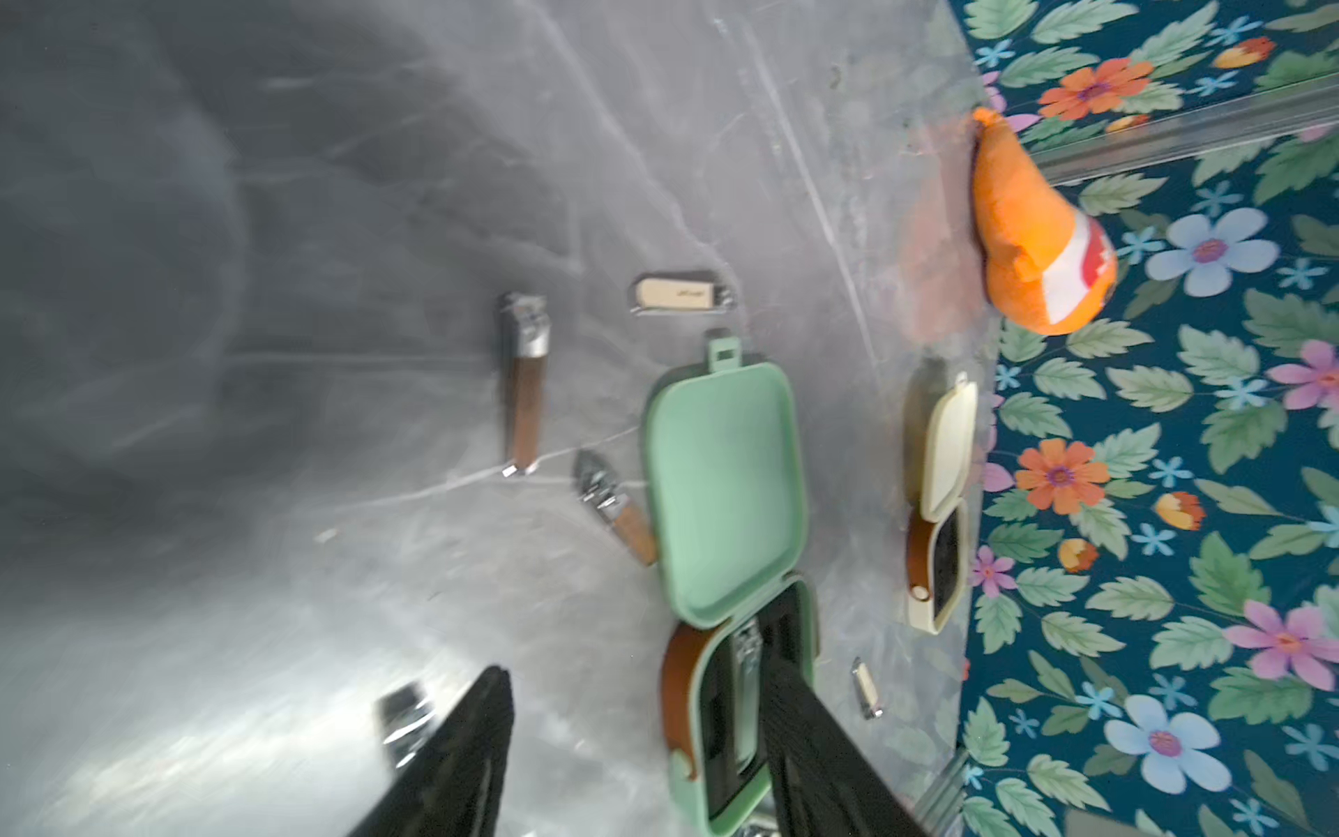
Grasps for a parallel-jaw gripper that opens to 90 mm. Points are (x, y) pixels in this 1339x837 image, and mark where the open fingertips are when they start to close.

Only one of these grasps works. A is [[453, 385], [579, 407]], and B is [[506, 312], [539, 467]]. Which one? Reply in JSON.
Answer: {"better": "A", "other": "finger_hits_object"}

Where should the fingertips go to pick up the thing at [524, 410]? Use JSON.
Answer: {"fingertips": [[432, 345], [592, 379]]}

